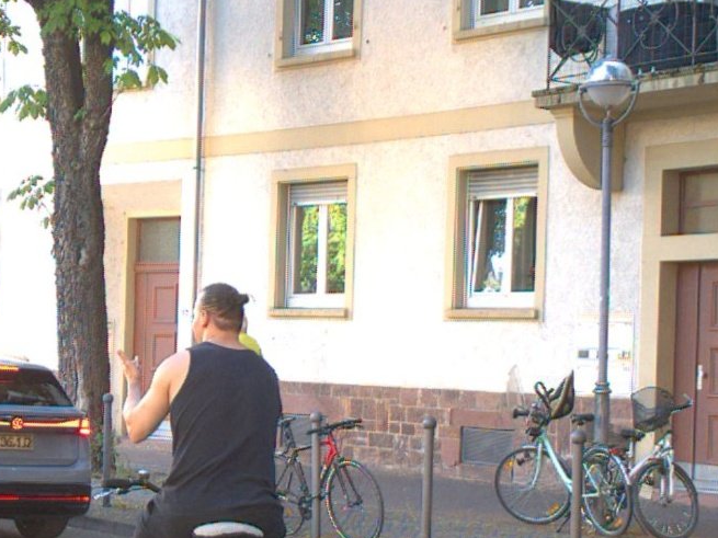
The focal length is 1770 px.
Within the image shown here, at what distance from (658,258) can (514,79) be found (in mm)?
2868

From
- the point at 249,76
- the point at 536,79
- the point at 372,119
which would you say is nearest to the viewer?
the point at 536,79

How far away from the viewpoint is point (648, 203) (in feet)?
60.9

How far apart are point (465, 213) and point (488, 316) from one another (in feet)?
4.09

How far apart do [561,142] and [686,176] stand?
1358 mm

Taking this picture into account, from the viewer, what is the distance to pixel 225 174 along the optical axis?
77.0 feet

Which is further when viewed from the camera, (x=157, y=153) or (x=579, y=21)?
(x=157, y=153)

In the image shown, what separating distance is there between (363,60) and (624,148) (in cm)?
425

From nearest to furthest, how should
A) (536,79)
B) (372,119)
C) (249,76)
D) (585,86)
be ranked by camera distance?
(585,86) < (536,79) < (372,119) < (249,76)

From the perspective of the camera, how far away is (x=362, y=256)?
2167 cm

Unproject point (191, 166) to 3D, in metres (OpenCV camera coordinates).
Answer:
(-2.26, -1.33, 23.89)

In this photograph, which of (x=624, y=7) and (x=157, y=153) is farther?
(x=157, y=153)

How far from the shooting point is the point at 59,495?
13.8 meters

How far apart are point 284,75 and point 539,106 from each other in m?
5.21

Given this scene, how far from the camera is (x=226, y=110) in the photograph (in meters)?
23.5

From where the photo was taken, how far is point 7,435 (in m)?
13.7

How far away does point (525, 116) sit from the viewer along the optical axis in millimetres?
19942

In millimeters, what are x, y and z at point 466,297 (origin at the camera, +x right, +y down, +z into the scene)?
(1219, 320, 20619)

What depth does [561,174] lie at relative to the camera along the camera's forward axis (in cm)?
1956

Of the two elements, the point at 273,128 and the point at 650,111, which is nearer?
the point at 650,111

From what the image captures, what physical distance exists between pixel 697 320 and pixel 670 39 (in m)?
2.77

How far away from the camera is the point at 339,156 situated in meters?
22.1

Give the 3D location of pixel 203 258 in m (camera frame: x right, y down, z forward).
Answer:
(-2.08, -0.14, 23.61)
